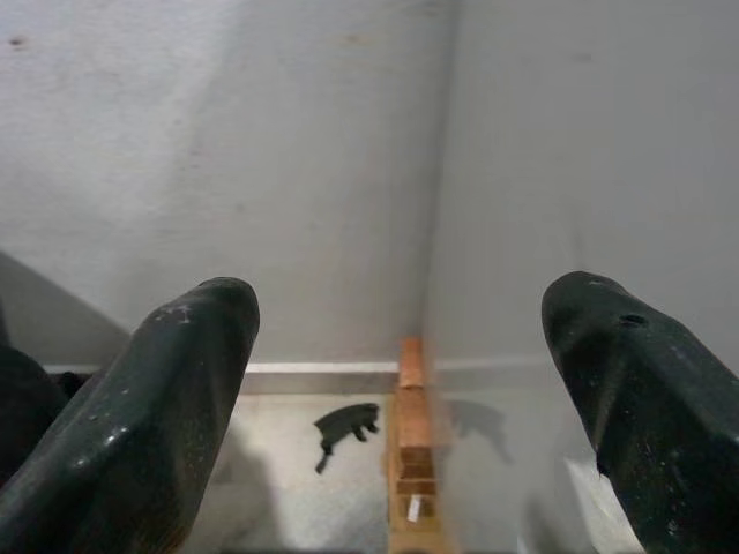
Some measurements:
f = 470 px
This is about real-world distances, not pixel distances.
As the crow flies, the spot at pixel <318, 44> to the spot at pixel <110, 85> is 23.9 centimetres.
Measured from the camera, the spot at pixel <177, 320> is 7.1 centimetres away.
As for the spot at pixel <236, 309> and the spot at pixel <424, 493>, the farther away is the spot at pixel <424, 493>.
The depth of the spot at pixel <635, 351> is 7.0 centimetres.
